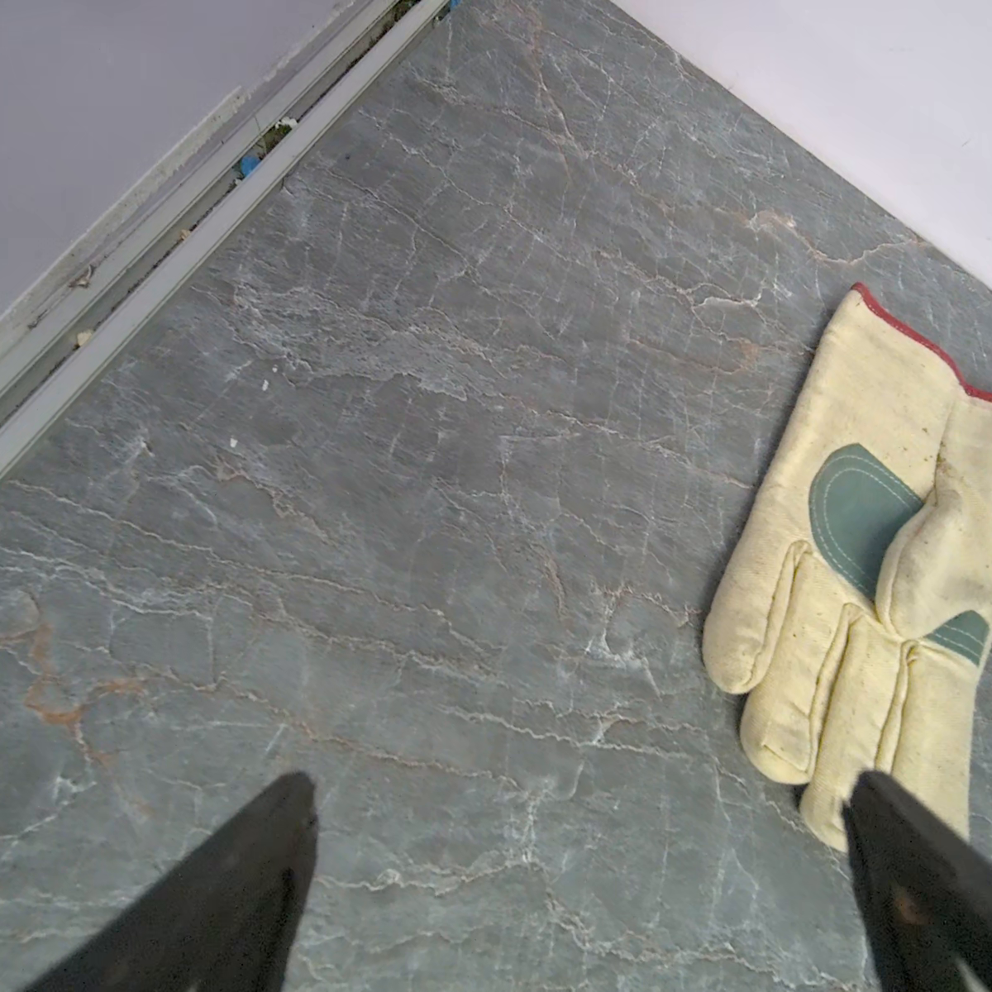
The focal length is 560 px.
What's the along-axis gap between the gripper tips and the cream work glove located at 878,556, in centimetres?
16.2
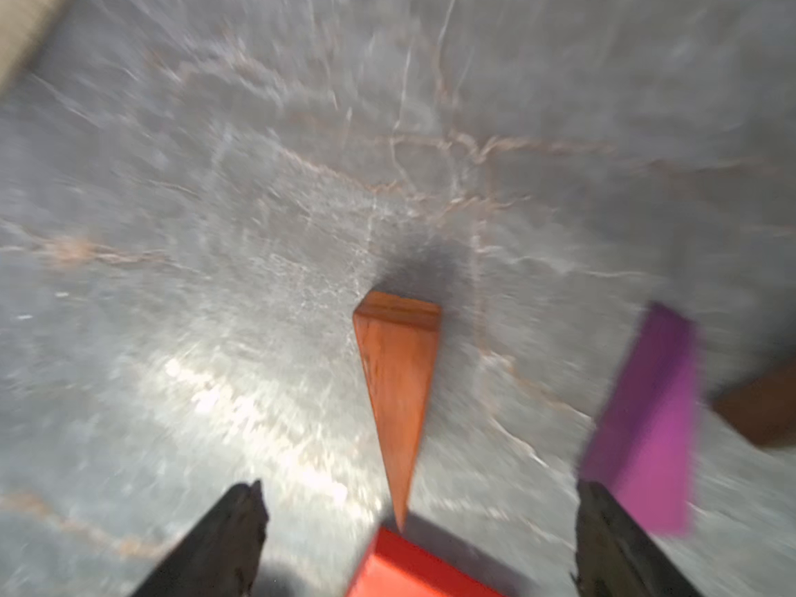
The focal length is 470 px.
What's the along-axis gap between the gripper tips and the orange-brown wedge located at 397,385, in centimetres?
4.1
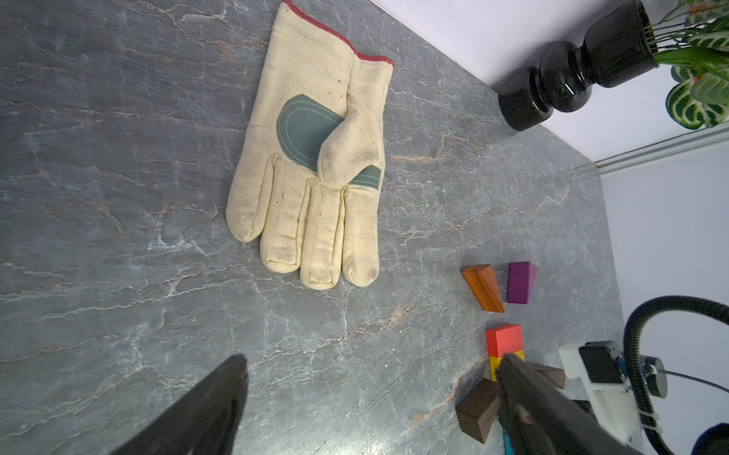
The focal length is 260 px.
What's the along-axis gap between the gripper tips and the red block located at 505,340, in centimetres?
17.2
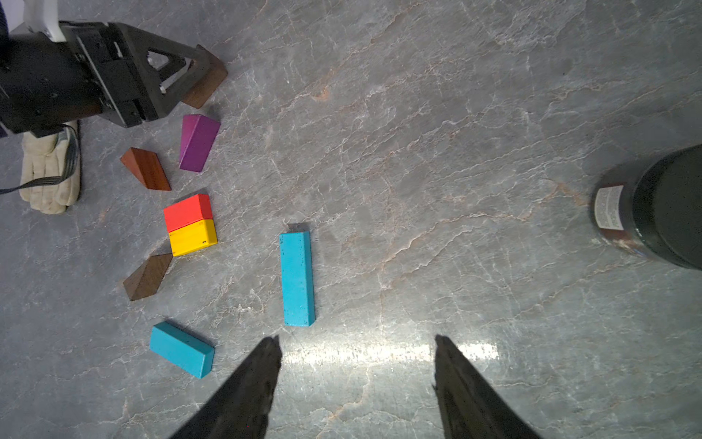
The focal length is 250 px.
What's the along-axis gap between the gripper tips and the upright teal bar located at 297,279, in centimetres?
13.7
